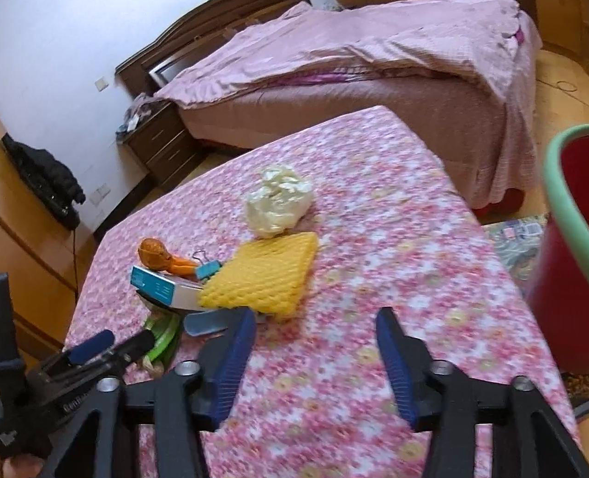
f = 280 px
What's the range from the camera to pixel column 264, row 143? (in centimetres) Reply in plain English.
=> In camera coordinates, pixel column 264, row 143 has a depth of 126.6 centimetres.
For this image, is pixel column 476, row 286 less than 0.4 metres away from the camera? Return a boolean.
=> true
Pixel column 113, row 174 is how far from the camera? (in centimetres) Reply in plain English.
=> The camera sees pixel column 113, row 174 at a depth of 180.2 centimetres.
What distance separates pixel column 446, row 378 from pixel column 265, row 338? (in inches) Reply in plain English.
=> Taking depth into account, pixel column 446, row 378 and pixel column 265, row 338 are 6.1 inches apart.
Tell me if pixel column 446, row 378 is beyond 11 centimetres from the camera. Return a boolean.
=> false
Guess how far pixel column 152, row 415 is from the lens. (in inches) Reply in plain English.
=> Relative to the camera, pixel column 152, row 415 sits at a depth of 2.6 inches.
